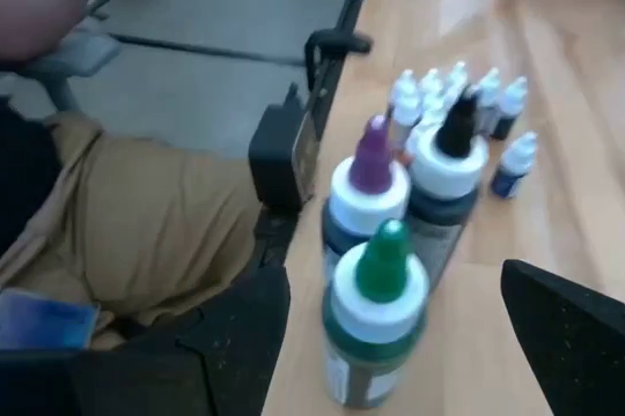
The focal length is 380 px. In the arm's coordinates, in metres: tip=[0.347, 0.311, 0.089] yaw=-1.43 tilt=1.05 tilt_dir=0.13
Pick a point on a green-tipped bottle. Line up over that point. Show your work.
Green-tipped bottle: pixel (377, 306)
Spot straight below the gripper: (397, 273)
Error right in the picture ≈ -0.006 m
Error up in the picture ≈ -0.011 m
Picture right, in the arm's axes = (cos(yaw), sin(yaw)) = (cos(-1.43), sin(-1.43)) = (0.140, -0.990)
Picture up, in the arm's axes = (-sin(yaw), cos(yaw)) = (0.990, 0.140)
Move = error right · picture right + error up · picture up = -0.006 · (0.140, -0.990) + (-0.011) · (0.990, 0.140) = (-0.012, 0.004) m
New position = tip + move = (0.347, 0.311) + (-0.012, 0.004) = (0.335, 0.315) m
Length of the move = √((-0.012)² + 0.004²) = 0.013 m
Lined up already (within 0.02 m)? 0.013 < 0.02, so yes
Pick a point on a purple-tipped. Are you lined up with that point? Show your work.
Purple-tipped: pixel (366, 190)
Spot straight below the gripper: (397, 273)
Error right in the picture ≈ -0.009 m
Error up in the picture ≈ 0.028 m
Picture right, in the arm's axes = (cos(yaw), sin(yaw)) = (cos(-1.43), sin(-1.43)) = (0.140, -0.990)
Picture up, in the arm's axes = (-sin(yaw), cos(yaw)) = (0.990, 0.140)
Move = error right · picture right + error up · picture up = -0.009 · (0.140, -0.990) + 0.028 · (0.990, 0.140) = (0.026, 0.013) m
New position = tip + move = (0.347, 0.311) + (0.026, 0.013) = (0.373, 0.324) m
Length of the move = √(0.026² + 0.013²) = 0.029 m
Lined up (within 0.02 m)? 0.029 ≥ 0.02, so no
